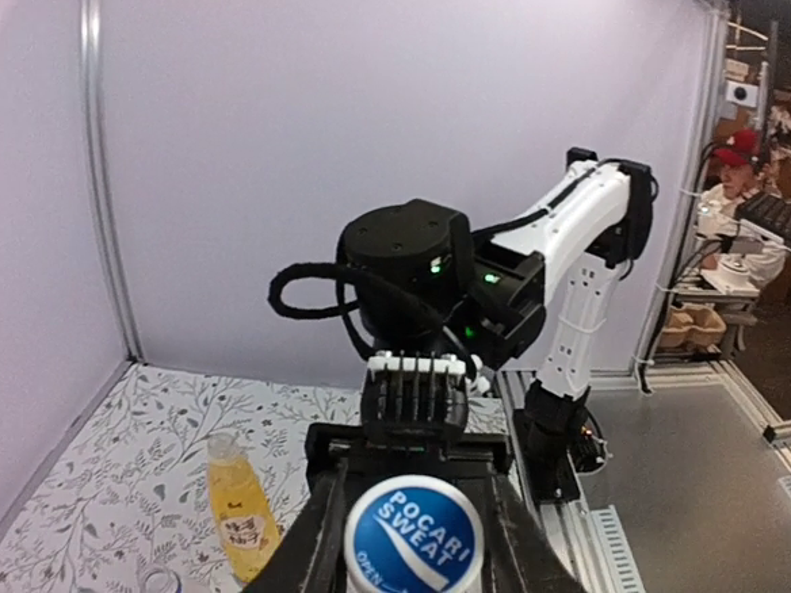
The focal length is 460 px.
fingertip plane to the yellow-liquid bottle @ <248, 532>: 171 mm
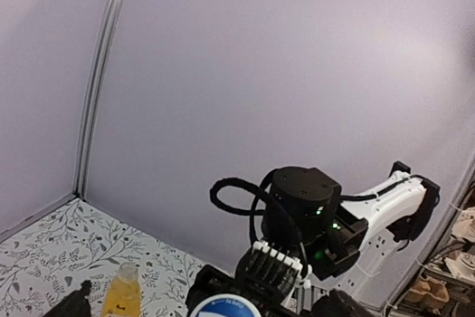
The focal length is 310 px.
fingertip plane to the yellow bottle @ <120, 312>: 207 mm
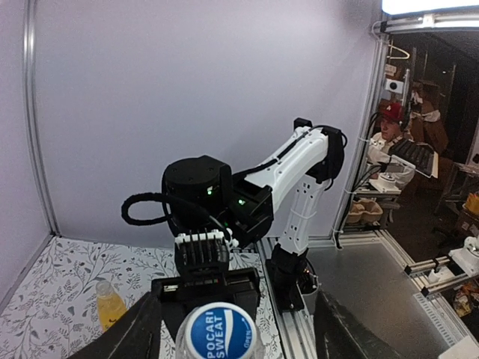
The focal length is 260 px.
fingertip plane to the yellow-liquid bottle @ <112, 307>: 160 mm
